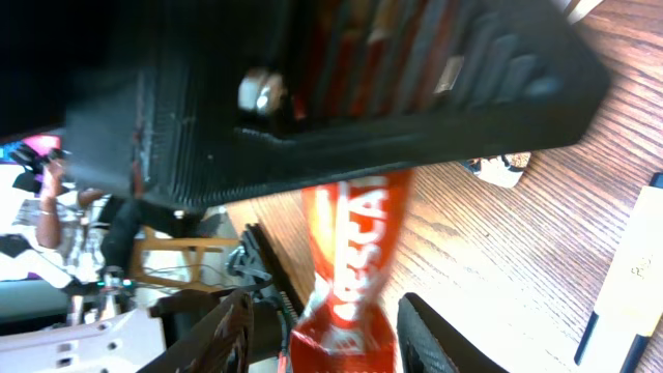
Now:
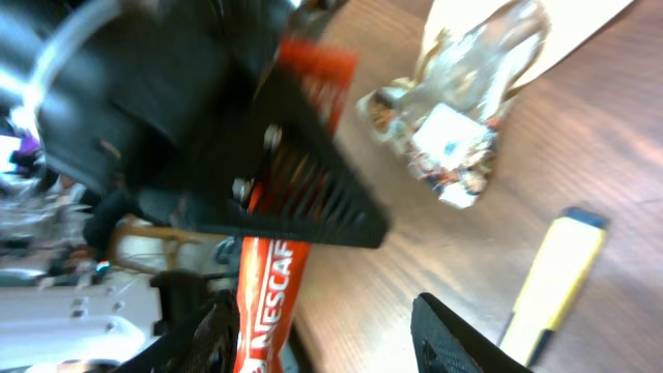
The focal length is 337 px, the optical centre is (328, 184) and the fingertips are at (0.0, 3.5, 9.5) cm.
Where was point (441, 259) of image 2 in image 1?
[485, 252]
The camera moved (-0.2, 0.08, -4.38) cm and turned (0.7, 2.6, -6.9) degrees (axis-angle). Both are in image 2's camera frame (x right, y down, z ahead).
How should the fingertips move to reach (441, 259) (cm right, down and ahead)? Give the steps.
Match in image 1: (485, 252)
Lens distortion: small
With the camera's turn undone = (485, 252) rotated by (-0.7, -2.6, 6.9) degrees = (458, 272)
Parallax in x = 458 - 441 = 17 px
Pixels from centre = 458 - 328 = 130 px
Depth = (focal length × move right - pixels from centre × move ahead) / parallax = (337 × (-0.2) - 130 × (-4.38)) / 17 = (-67.4 - (-569.4)) / 17 = 502 / 17 = 29.5 cm
Right of the camera = (x - centre x) × depth / focal length = (441 - 328) × 29.5 / 337 = 9.9 cm
Down from the camera = (y - centre y) × depth / focal length = (259 - 184) × 29.5 / 337 = 6.6 cm
From the fingertips = (right, down, depth) - fingertips = (9.9, 6.6, 29.5) - (0.0, 3.5, 9.5) = (9.9, 3.1, 20.0) cm
Between the fingers? no
